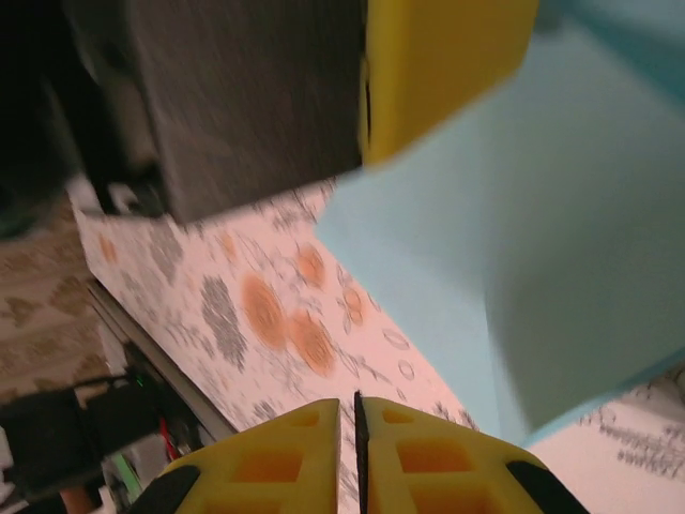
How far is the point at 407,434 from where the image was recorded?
0.072m

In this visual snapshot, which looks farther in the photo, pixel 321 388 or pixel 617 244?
pixel 321 388

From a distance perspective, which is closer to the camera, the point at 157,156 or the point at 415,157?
the point at 157,156

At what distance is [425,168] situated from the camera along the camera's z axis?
0.389 ft

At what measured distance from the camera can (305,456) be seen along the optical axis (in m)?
0.066

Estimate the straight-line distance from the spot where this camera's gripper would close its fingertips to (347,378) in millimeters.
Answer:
82

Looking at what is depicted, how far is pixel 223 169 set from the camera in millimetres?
66

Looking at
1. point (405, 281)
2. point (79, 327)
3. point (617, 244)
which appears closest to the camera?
point (617, 244)

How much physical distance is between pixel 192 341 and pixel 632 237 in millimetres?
305

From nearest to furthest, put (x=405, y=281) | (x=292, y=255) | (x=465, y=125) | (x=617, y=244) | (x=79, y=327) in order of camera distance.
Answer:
(x=617, y=244), (x=465, y=125), (x=405, y=281), (x=292, y=255), (x=79, y=327)

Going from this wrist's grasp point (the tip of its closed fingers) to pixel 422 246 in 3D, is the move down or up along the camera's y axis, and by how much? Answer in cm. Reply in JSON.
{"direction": "up", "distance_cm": 3.9}

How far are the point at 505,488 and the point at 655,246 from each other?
0.057 meters

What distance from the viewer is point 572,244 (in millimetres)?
93

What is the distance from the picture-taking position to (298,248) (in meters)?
0.177

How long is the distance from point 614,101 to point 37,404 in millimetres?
463

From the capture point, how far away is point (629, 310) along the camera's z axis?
8.7 centimetres

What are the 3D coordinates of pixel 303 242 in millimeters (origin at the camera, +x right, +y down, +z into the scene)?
(-17, -6, 172)

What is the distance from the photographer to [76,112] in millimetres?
69

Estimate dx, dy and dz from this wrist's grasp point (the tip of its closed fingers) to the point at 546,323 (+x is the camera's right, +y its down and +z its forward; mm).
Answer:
(48, -19, 9)

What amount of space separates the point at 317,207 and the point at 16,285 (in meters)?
0.651

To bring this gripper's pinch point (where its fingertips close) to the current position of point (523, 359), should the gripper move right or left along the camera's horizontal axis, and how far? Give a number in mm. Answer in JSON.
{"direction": "right", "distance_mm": 46}

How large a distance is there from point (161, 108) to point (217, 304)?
0.704ft

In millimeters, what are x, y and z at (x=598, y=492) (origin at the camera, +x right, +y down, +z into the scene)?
(63, 59, 103)

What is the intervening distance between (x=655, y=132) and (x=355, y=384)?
132mm

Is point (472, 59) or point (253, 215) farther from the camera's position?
point (253, 215)

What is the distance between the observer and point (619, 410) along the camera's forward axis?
9.4 centimetres

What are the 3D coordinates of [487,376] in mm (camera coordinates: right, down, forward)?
(41, 34, 120)
